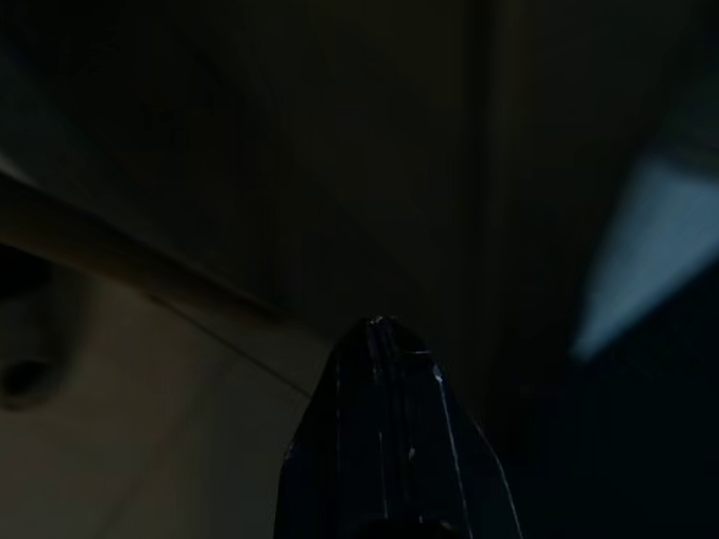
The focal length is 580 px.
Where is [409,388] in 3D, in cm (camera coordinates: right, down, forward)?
(0.7, 1.7, 8.2)

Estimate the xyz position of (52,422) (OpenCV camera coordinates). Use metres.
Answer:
(-0.431, 0.216, 0.779)

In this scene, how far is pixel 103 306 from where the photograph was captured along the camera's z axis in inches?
33.57

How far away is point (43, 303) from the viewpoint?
832 mm

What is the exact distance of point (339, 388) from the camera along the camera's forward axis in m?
0.084

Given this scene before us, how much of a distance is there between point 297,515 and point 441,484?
18mm

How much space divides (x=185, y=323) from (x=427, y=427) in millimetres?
792

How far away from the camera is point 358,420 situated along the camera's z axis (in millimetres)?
77

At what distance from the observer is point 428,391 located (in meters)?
0.082

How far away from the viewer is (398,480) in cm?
7.0

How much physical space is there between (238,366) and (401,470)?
0.738 metres

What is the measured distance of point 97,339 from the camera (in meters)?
0.829

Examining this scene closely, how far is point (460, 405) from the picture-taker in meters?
0.080

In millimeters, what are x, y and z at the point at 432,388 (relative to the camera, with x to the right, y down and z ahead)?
(10, 17, 82)

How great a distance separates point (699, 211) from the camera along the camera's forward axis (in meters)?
0.826

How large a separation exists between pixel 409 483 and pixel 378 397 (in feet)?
0.046
